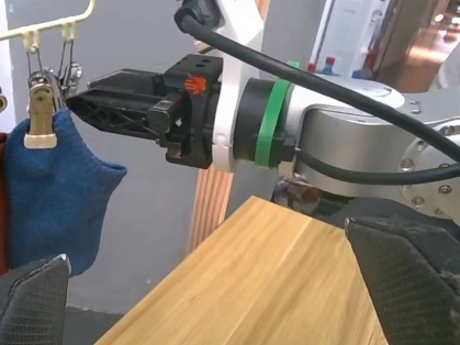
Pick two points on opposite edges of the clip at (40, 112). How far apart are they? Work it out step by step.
Physical span ≈ 4.4 cm
Opposite edges: (40, 71), (40, 148)
Span in pixels = 148 - 71 = 77 px
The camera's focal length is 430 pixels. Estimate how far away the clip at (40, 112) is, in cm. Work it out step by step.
Depth = focal length * physical span / span in pixels = 430 * 4.4 / 77 = 24.6 cm
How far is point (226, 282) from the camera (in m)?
0.490
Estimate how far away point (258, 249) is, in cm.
54.3
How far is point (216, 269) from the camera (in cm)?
50.5
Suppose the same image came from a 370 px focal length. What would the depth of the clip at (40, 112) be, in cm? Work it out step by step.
Depth = focal length * physical span / span in pixels = 370 * 4.4 / 77 = 21.1 cm
